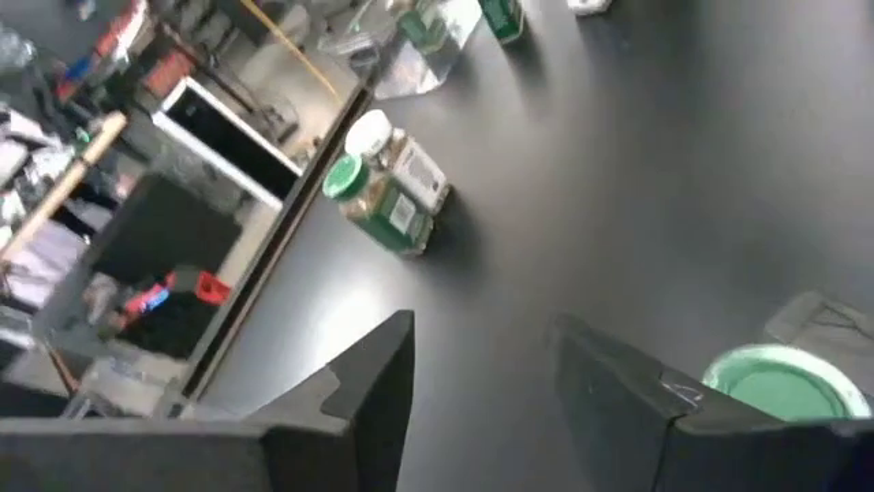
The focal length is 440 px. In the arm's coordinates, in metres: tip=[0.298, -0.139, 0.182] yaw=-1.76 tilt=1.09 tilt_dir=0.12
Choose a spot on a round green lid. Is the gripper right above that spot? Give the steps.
Round green lid: at (784, 383)
Where the gripper would land: (637, 472)
Error right in the image ≈ 0.068 m
Error up in the image ≈ 0.002 m
Image right, in the arm's axes = (cos(yaw), sin(yaw)) = (cos(-1.76), sin(-1.76)) = (-0.188, -0.982)
Image up, in the arm's axes = (-sin(yaw), cos(yaw)) = (0.982, -0.188)
Move = error right * image right + error up * image up = 0.068 * (-0.188, -0.982) + 0.002 * (0.982, -0.188) = (-0.011, -0.067) m
Target = tip + move = (0.298, -0.139) + (-0.011, -0.067) = (0.287, -0.206) m
Length of the move = sqrt((-0.011)^2 + (-0.067)^2) = 0.068 m
Lined up (within 0.02 m)? 0.068 >= 0.02, so no
